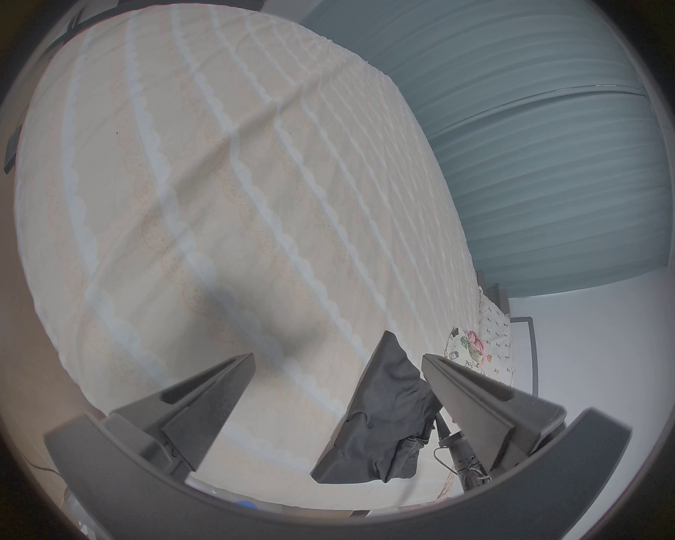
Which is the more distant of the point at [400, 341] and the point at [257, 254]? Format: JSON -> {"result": "point at [400, 341]"}
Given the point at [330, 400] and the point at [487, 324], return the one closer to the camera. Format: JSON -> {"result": "point at [330, 400]"}
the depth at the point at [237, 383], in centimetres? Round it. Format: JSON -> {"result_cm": 7}
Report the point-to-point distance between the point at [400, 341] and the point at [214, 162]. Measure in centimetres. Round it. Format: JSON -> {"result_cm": 35}
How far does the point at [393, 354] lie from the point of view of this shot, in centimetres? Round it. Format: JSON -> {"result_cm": 26}
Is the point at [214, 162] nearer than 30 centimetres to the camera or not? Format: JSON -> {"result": true}
